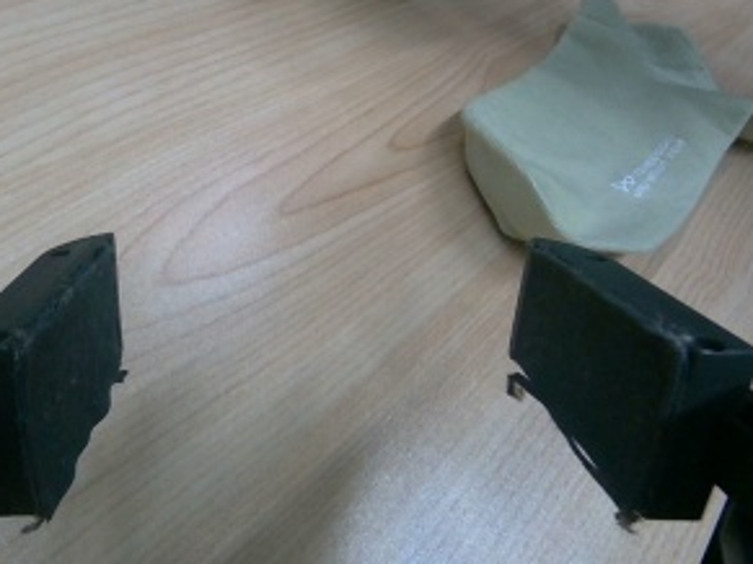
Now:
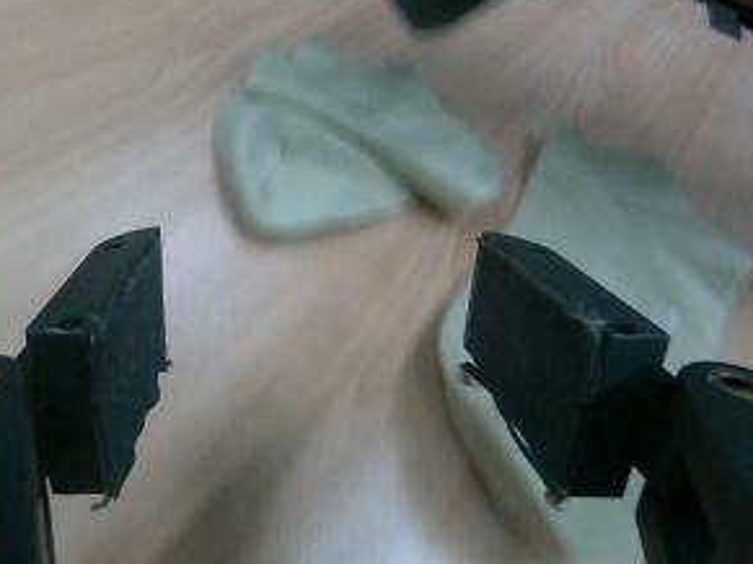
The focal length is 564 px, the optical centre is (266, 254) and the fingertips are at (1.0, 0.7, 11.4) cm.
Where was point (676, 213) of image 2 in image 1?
[697, 81]
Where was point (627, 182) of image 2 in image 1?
[651, 48]
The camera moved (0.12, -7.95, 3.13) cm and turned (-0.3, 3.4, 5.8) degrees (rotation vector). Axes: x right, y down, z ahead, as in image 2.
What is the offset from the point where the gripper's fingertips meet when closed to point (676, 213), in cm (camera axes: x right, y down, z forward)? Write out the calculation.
Match in image 1: (697, 81)
Lens distortion: small
With the camera's turn undone = (697, 81) rotated by (0.3, -3.4, -5.8) degrees = (628, 46)
Disparity in y = 46 − 213 = -167 px
Pixels from centre = 46 − 254 = -208 px
Depth = (focal length × move down − pixels from centre × move ahead) ÷ disparity = (564 × (-7.95) − (-208) × 3.13) ÷ (-167) = (-4483.8 − (-651.04)) ÷ (-167) = -3832.76 ÷ (-167) = 23.0 cm
Right of the camera ≈ 16.9 cm
Down from the camera ≈ -1.7 cm
From the fingertips = (right, down, depth) − fingertips = (16.9, -1.7, 23.0) − (1.0, 0.7, 11.4) = (15.9, -2.4, 11.6) cm
Between the fingers? no
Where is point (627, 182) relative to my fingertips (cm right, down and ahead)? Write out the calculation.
Match in image 1: (651, 48)
Lens distortion: small
With the camera's turn undone = (651, 48) rotated by (0.3, -3.4, -5.8) degrees = (583, 17)
Disparity in y = 17 − 182 = -165 px
Pixels from centre = 17 − 254 = -237 px
Depth = (focal length × move down − pixels from centre × move ahead) ÷ disparity = (564 × (-7.95) − (-237) × 3.13) ÷ (-165) = (-4483.8 − (-741.81)) ÷ (-165) = -3741.99 ÷ (-165) = 22.7 cm
Right of the camera ≈ 14.7 cm
Down from the camera ≈ -2.9 cm
From the fingertips = (right, down, depth) − fingertips = (14.7, -2.9, 22.7) − (1.0, 0.7, 11.4) = (13.7, -3.6, 11.3) cm
Between the fingers? no
